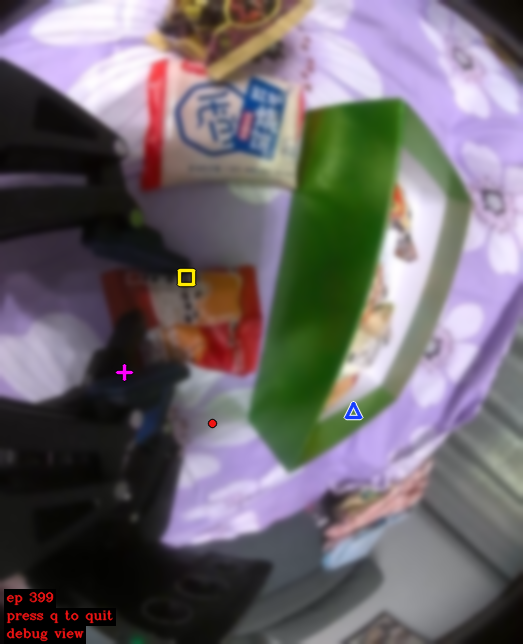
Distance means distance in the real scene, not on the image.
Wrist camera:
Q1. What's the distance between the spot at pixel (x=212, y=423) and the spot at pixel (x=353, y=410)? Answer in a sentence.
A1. The direct distance between the spot at pixel (x=212, y=423) and the spot at pixel (x=353, y=410) works out to 164 millimetres.

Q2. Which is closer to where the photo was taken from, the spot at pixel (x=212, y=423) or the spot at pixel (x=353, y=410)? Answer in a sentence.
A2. Of the spot at pixel (x=212, y=423) and the spot at pixel (x=353, y=410), the lower depth value goes to the spot at pixel (x=212, y=423).

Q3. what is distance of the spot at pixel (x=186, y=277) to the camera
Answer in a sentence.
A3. The camera is separated from the spot at pixel (x=186, y=277) by 112 millimetres.

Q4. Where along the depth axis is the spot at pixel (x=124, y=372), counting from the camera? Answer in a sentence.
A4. The z-distance from the camera to the spot at pixel (x=124, y=372) is 94 millimetres.

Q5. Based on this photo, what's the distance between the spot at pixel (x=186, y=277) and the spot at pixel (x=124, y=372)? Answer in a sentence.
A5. The straight-line distance between the spot at pixel (x=186, y=277) and the spot at pixel (x=124, y=372) is 51 millimetres.

